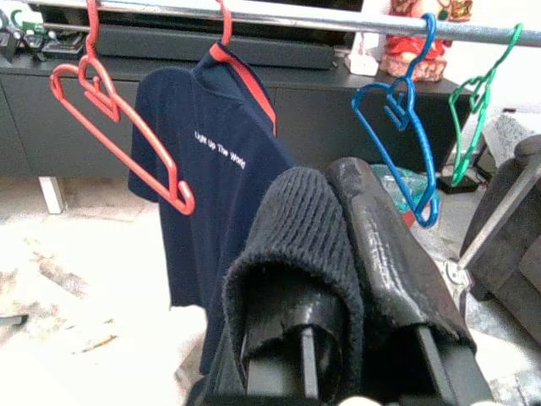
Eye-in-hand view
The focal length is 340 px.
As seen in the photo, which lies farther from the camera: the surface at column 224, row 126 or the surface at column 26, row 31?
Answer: the surface at column 26, row 31
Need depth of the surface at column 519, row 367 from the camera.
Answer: approx. 38.9 inches
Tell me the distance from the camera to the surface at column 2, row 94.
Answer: approx. 35.1 inches
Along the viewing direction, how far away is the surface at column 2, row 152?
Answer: approx. 38.9 inches
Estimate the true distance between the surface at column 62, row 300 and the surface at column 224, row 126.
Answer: approx. 34.7 inches
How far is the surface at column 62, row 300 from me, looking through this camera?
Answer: approx. 38.0 inches
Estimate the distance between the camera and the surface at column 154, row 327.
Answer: approx. 37.0 inches
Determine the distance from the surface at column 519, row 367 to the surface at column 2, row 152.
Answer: approx. 63.6 inches
